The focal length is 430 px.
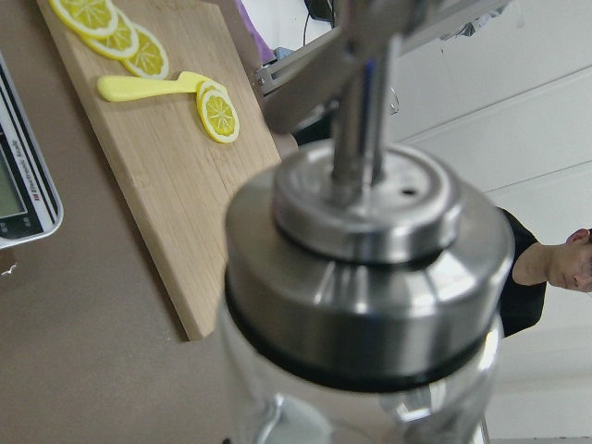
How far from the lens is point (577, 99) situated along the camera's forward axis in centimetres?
200.4

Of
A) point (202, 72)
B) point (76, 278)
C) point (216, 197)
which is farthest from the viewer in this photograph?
point (202, 72)

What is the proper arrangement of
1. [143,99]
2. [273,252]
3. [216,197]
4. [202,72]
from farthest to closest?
[202,72], [216,197], [143,99], [273,252]

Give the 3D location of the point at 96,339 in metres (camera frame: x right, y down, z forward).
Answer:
(-0.142, 0.084, 0.302)

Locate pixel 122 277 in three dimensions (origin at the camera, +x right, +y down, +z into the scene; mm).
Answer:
(-136, 44, 332)

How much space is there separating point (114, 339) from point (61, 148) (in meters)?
0.15

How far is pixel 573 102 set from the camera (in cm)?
201.2

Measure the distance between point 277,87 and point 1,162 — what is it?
36.8 centimetres

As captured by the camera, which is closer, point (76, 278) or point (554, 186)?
point (76, 278)

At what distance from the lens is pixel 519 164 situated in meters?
2.18

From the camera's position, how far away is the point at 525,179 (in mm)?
2185

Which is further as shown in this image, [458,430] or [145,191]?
[145,191]

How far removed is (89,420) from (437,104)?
228.7 cm

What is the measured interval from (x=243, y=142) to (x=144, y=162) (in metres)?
0.15

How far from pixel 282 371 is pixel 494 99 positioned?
7.526ft

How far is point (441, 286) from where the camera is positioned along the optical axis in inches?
7.24

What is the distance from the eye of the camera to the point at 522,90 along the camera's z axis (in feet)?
6.84

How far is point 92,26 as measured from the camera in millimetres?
344

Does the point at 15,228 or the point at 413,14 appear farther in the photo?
the point at 15,228

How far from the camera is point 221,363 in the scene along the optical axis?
391mm

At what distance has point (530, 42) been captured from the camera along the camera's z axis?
2.01 metres

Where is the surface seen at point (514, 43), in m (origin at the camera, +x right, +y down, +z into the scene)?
(1.041, -0.846, 2.040)

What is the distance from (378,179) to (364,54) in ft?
0.21
